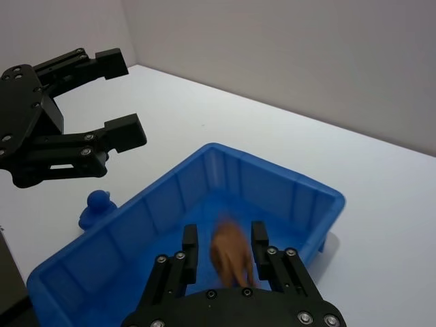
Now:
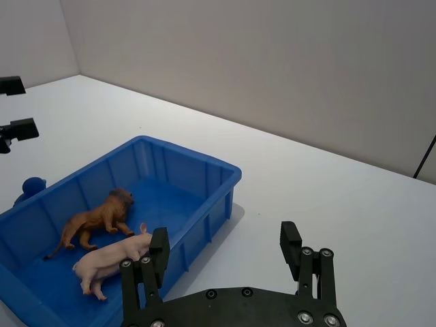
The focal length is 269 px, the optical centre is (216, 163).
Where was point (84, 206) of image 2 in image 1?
[153, 230]
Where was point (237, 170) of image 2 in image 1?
[339, 196]
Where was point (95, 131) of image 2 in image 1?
[156, 130]
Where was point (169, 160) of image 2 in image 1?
[246, 174]
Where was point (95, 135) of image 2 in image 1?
[156, 134]
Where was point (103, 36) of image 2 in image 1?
[162, 23]
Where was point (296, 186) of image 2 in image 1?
[405, 208]
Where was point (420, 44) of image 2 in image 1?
out of view
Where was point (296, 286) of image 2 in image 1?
out of view
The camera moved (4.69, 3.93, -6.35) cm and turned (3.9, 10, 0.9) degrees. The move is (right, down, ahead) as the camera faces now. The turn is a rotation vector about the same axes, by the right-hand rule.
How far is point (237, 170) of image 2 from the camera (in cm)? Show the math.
In image 1: (339, 196)
Lens distortion: small
With the camera's turn undone = (339, 196) rotated by (-3.9, -10, -0.9) degrees = (287, 211)
Disparity in x = 287 - 237 = 50 px
Pixels from centre = 287 - 216 = 71 px
Depth = (focal length * move right - pixels from centre * move ahead) / disparity = (269 * 4.69 - 71 * (-6.35)) / 50 = (1261.61 - (-450.85)) / 50 = 1712.46 / 50 = 34.2 cm
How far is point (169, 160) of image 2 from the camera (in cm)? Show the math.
In image 1: (246, 174)
Lens distortion: small
With the camera's turn undone = (246, 174) rotated by (-3.9, -10, -0.9) degrees = (199, 192)
Disparity in y = 192 - 160 = 32 px
Pixels from centre = 192 - 163 = 29 px
Depth = (focal length * move down - pixels from centre * move ahead) / disparity = (269 * 3.93 - 29 * (-6.35)) / 32 = (1057.17 - (-184.15)) / 32 = 1241.32 / 32 = 38.8 cm
